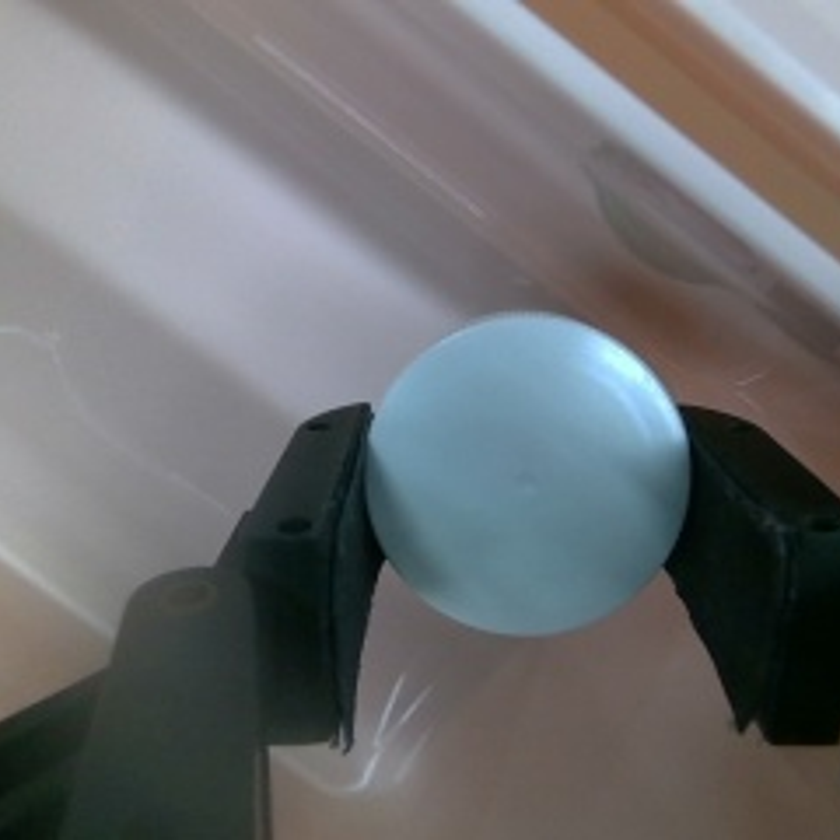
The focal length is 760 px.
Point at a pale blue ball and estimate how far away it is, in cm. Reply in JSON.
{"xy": [519, 474], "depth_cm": 8.9}
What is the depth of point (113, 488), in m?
0.196
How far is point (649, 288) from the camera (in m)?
0.177
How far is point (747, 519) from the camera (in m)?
0.077
